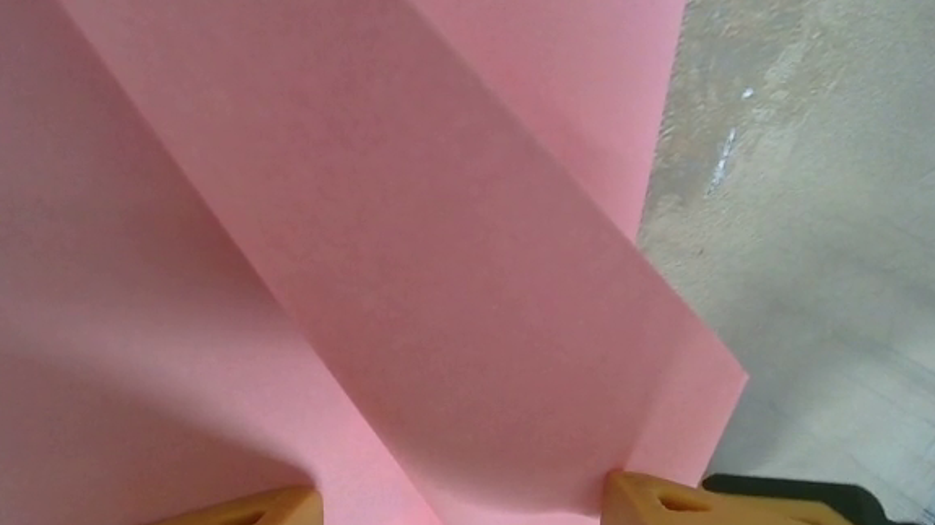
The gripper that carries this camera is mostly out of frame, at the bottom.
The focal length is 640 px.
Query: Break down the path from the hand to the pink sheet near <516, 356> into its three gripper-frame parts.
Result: right 0.3 inches / up 1.0 inches / forward 0.0 inches
